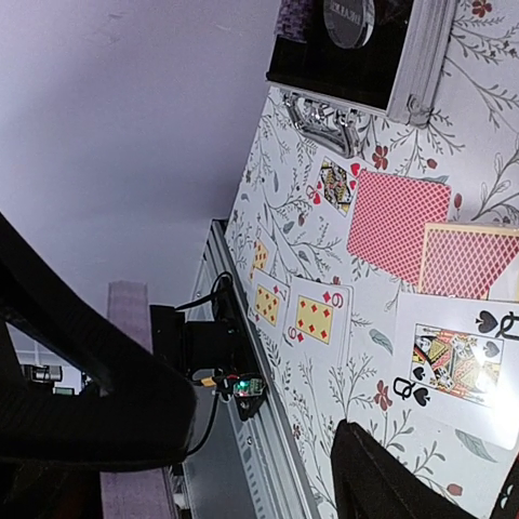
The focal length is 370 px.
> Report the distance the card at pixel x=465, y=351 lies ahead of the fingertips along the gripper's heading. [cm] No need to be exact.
About 5 centimetres along the axis.
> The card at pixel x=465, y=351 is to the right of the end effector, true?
yes
